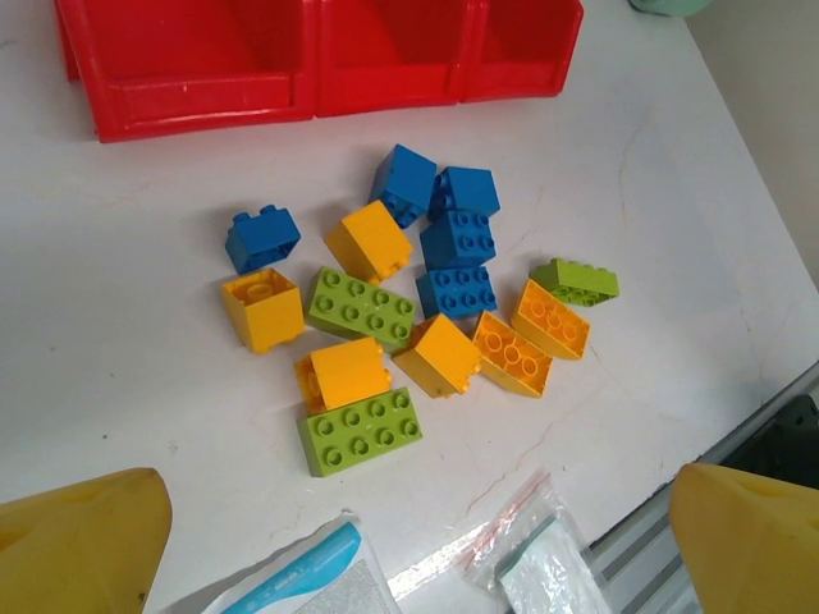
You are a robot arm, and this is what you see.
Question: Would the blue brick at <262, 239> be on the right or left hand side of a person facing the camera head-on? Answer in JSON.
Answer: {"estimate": "right"}

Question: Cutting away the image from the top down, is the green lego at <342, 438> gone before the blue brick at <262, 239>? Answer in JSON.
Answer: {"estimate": "no"}

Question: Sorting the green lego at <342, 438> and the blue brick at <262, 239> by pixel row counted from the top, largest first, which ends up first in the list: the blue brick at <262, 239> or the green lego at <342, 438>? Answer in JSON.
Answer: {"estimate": "the green lego"}

